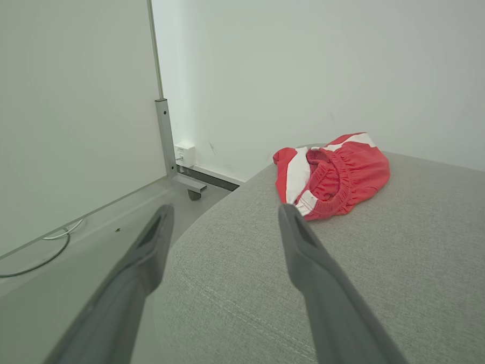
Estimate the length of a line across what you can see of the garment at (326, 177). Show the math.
Real size ≈ 18.5 cm
Endpoints: (277, 189), (388, 164)
Size in pixels = √((388 - 277)² + (189 - 164)²) = 114 px
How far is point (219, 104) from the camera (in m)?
0.934
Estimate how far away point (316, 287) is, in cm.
7.4
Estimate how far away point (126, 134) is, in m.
0.851
